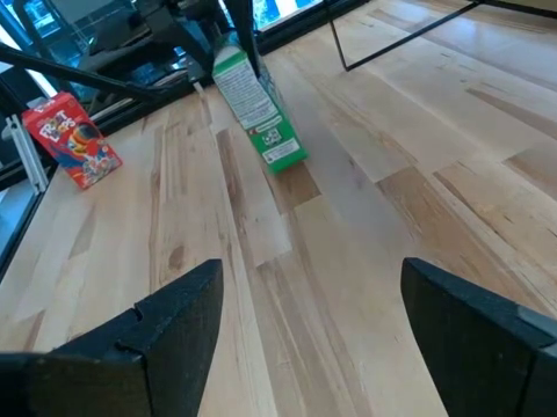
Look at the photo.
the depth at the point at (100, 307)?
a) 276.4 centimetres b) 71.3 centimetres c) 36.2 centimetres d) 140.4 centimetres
c)
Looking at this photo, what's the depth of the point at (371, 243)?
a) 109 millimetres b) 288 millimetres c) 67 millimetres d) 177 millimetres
b)
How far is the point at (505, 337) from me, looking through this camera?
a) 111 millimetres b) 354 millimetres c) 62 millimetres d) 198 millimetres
c)
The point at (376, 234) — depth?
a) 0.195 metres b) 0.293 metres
b)
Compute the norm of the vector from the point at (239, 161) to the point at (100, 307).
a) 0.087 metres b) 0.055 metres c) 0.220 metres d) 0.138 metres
c)
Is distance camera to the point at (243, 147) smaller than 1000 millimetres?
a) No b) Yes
b)
